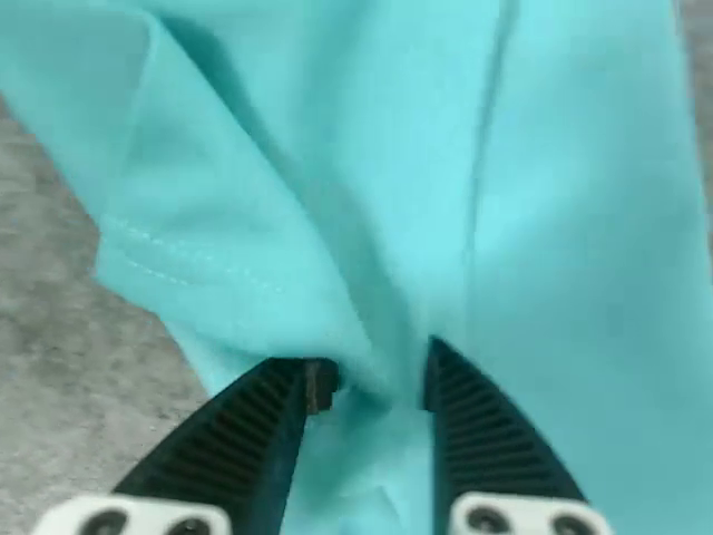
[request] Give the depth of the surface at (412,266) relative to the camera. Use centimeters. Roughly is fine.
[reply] 13 centimeters
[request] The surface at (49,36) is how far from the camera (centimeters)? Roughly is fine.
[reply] 10 centimeters
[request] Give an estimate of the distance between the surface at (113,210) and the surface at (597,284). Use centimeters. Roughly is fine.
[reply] 12 centimeters
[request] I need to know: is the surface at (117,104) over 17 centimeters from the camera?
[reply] no
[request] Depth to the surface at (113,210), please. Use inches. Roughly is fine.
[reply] 5 inches
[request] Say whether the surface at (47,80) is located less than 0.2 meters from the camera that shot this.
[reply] yes
